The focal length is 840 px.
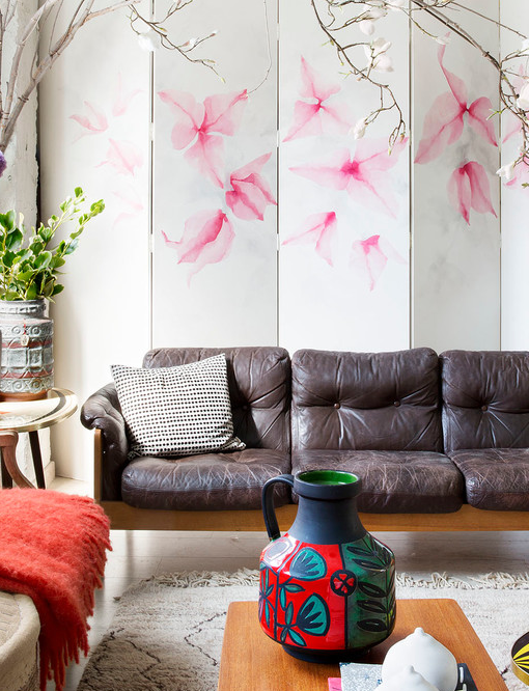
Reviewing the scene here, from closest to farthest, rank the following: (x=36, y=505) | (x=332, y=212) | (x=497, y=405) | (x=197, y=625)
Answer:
(x=36, y=505), (x=197, y=625), (x=497, y=405), (x=332, y=212)

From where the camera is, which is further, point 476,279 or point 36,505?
point 476,279

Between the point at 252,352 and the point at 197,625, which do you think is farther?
the point at 252,352

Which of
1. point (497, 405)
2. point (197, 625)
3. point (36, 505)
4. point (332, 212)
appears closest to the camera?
point (36, 505)

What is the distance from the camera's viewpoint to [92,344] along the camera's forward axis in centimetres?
416

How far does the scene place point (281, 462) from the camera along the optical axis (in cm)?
316

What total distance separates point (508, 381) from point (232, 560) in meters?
1.32

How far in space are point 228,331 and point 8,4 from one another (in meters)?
1.74

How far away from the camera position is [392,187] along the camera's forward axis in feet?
13.4

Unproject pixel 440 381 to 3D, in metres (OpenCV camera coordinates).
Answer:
(0.74, 0.15, 3.53)

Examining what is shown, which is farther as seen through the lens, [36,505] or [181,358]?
[181,358]

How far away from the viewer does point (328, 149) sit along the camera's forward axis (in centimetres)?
406

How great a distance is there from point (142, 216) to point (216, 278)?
1.51ft

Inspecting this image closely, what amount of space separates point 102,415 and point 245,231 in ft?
4.62

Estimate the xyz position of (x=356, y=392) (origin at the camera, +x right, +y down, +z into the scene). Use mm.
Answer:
(375, 191, 3448)

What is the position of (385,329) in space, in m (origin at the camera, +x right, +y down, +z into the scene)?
(0.60, -0.08, 4.15)

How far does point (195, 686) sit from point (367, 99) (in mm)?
2830

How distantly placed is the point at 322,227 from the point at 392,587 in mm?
2797

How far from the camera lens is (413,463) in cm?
306

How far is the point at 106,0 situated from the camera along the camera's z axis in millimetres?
3989

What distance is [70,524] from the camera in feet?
7.02

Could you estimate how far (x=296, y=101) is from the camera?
4042mm

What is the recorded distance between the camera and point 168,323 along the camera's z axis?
4089 millimetres
